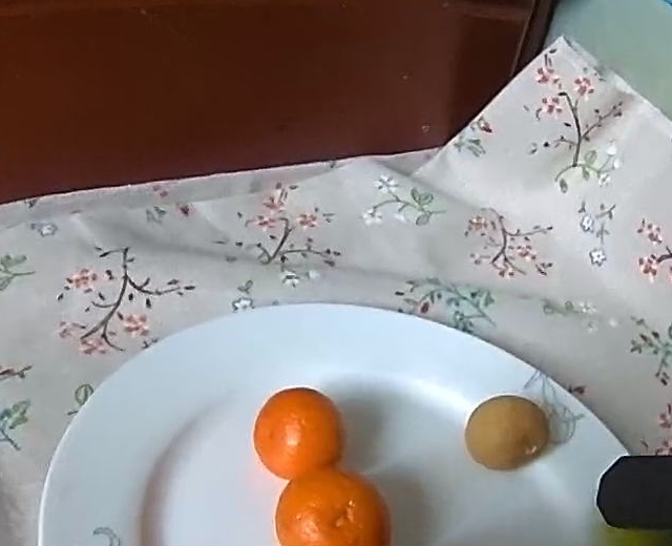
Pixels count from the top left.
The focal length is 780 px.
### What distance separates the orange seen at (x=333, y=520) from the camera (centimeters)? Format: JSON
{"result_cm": 21.4}

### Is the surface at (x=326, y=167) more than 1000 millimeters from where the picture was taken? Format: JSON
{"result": false}

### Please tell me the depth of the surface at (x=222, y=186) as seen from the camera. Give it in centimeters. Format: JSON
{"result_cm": 38.7}

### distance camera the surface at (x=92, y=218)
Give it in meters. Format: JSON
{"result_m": 0.345}

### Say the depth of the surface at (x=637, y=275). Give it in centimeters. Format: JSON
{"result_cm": 38.0}

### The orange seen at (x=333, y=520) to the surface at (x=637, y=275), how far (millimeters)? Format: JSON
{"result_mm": 237}

